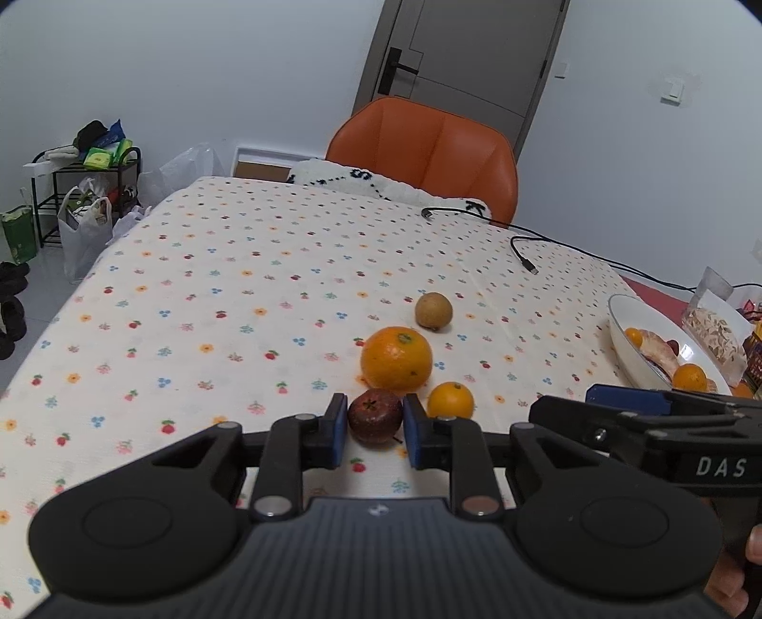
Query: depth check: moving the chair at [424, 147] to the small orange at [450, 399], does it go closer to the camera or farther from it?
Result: closer
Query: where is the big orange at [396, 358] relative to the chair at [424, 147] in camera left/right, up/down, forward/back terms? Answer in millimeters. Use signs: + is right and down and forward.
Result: -109, +459, -657
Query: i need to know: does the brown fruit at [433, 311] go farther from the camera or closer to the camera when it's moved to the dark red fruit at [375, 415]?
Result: closer
